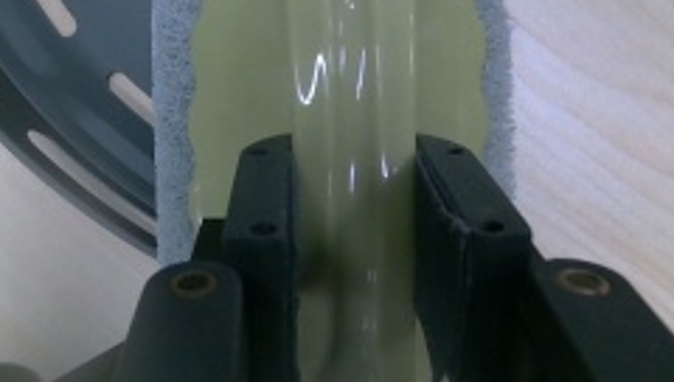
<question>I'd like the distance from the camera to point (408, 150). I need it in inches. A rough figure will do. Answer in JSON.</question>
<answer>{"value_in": 4}</answer>
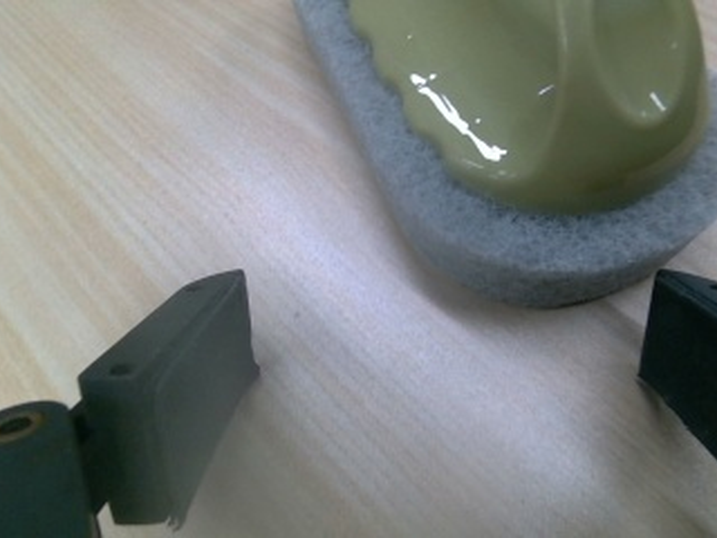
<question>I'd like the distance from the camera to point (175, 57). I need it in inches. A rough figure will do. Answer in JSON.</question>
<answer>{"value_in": 6}</answer>
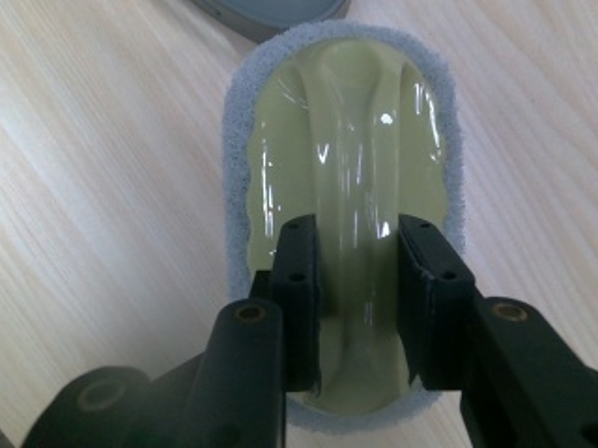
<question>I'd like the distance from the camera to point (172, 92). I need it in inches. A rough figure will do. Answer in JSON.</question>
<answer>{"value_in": 8}</answer>
